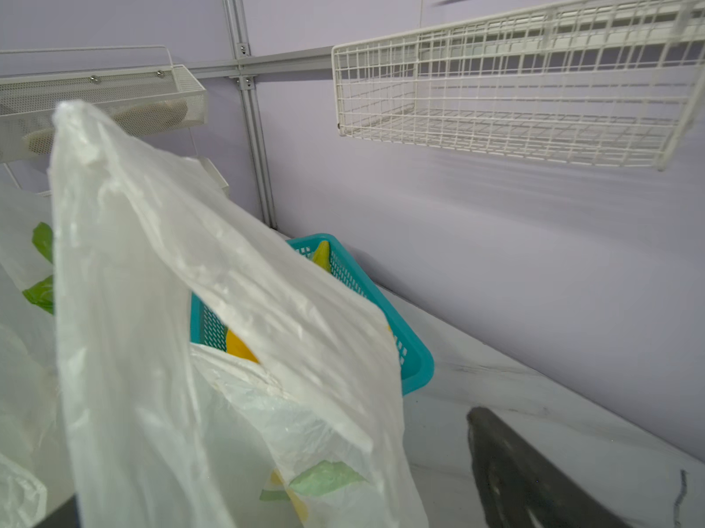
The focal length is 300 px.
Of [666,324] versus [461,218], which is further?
[461,218]

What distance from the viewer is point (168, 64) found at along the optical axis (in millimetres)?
563

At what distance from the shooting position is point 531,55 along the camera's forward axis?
0.315 meters

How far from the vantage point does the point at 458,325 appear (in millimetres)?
542

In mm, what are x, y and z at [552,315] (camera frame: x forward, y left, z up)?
(428, -264, -63)

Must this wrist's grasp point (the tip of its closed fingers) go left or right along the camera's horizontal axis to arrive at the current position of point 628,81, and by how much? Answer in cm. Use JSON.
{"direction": "right", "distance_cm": 25.2}

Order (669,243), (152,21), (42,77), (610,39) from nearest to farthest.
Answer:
(610,39) → (669,243) → (42,77) → (152,21)

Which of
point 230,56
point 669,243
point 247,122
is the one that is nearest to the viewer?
point 669,243

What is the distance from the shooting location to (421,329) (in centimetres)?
52.2

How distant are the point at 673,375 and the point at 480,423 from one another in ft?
1.382

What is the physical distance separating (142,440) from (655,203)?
43.7cm

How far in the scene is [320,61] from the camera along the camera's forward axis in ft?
1.625

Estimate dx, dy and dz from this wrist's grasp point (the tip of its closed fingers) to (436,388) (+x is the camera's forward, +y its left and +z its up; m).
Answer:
(0.336, -0.125, -0.114)

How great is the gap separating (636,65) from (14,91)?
0.801m

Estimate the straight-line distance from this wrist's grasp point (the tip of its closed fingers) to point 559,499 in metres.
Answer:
0.060

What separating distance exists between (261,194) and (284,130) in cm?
20.9

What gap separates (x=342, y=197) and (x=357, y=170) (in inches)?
3.05

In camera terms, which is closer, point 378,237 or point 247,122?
point 378,237

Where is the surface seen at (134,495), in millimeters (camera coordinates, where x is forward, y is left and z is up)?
(66, 52, -51)

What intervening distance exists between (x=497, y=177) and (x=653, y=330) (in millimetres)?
227

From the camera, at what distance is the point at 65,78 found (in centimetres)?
45.3

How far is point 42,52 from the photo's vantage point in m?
0.433

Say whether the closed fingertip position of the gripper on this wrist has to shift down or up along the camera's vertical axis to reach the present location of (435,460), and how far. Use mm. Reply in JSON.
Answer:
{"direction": "down", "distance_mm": 163}

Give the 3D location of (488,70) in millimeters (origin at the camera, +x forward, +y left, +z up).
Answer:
(341, -149, 202)

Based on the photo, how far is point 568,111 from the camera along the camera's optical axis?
319mm

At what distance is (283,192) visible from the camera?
78.2cm

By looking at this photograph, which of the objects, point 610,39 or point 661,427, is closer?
point 610,39
